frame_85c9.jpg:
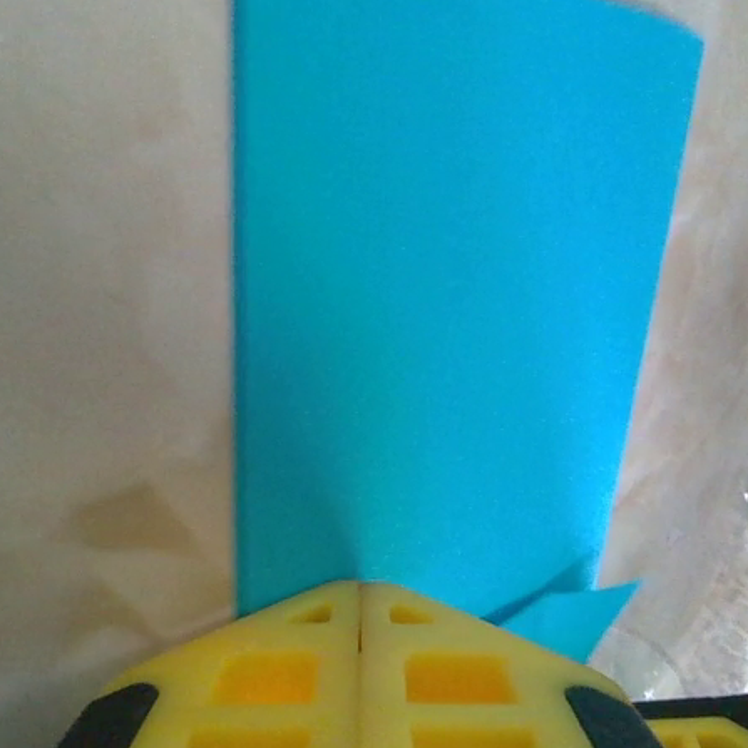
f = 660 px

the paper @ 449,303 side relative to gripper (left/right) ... right
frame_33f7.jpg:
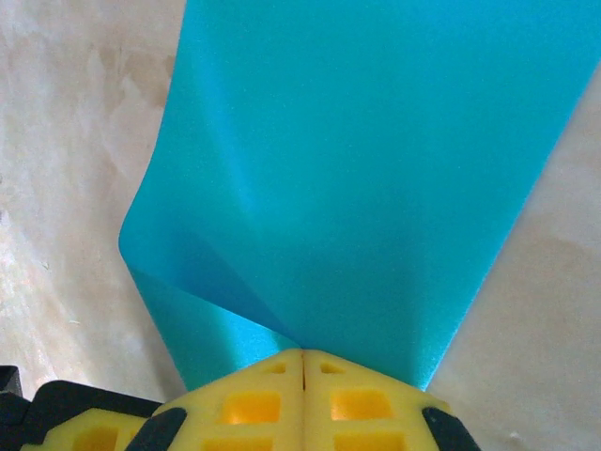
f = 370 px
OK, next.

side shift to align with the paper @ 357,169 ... right: 11 millimeters
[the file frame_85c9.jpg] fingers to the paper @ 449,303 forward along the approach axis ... 16 millimeters
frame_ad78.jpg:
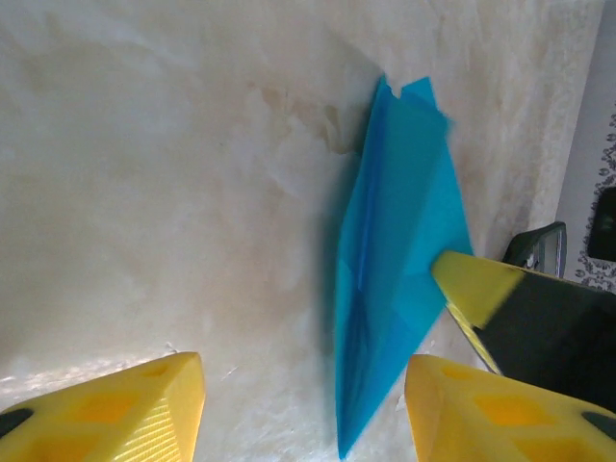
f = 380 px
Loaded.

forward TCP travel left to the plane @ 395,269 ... 88 millimeters
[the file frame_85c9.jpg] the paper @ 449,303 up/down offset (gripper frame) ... up: 41 millimeters
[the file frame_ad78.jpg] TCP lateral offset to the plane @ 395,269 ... right: 44 millimeters
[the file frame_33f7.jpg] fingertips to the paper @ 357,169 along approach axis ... 8 millimeters
